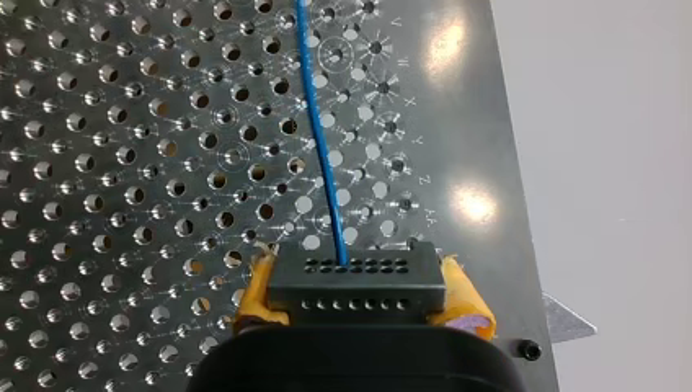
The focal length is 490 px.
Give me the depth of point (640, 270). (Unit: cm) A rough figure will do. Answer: 27 cm
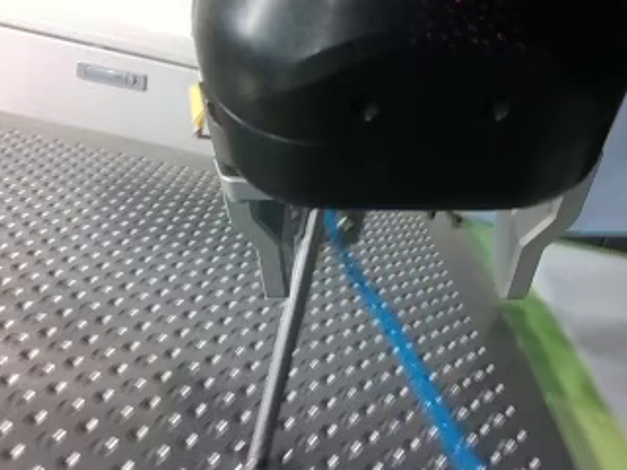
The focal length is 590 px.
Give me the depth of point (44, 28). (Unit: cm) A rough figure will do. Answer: 106 cm
